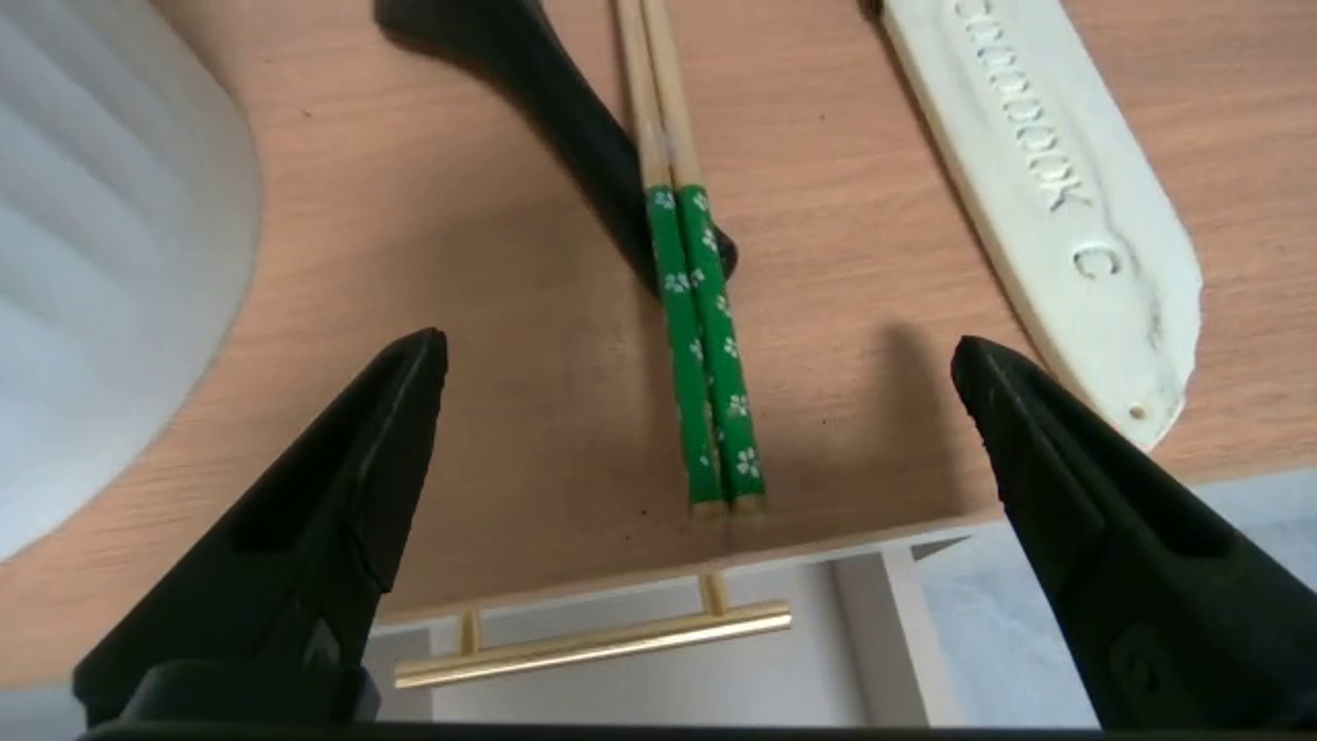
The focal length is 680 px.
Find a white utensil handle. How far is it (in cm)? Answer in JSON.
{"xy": [1056, 190], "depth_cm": 15.5}
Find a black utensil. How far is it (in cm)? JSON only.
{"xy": [550, 108], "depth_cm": 16.8}
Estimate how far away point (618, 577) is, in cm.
13.0
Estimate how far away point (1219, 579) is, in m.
0.070
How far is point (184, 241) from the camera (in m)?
0.147
